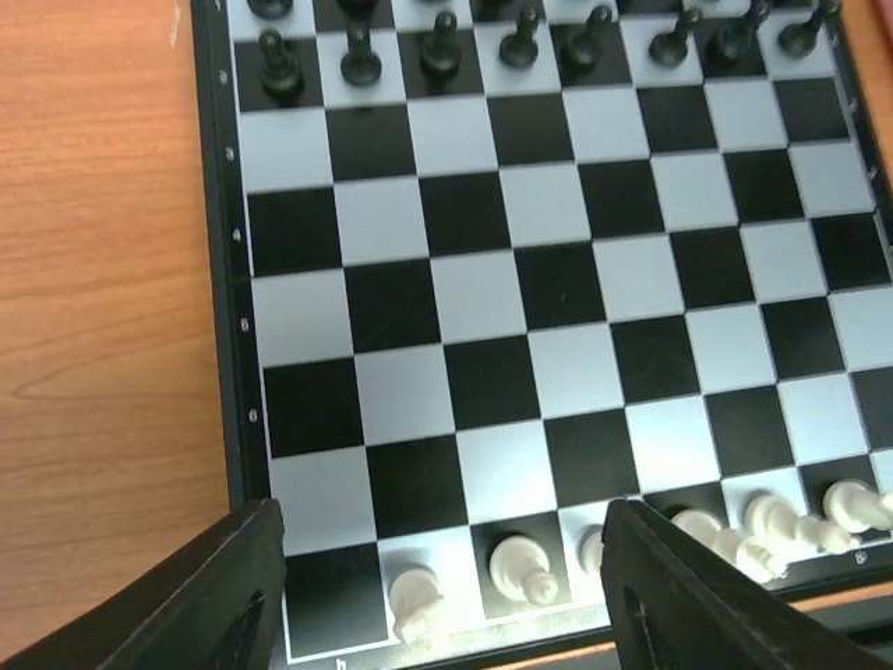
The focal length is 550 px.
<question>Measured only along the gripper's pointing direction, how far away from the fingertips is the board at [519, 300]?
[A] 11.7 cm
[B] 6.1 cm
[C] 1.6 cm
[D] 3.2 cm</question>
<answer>A</answer>
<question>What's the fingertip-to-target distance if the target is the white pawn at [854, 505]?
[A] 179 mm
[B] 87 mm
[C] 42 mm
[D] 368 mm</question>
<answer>A</answer>
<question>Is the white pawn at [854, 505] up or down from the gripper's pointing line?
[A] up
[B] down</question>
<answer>B</answer>
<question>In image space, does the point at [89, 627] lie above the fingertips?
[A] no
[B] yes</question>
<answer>A</answer>
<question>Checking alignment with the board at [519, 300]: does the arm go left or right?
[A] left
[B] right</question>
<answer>B</answer>
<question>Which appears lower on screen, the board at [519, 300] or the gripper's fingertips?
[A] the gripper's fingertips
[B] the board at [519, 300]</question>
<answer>A</answer>
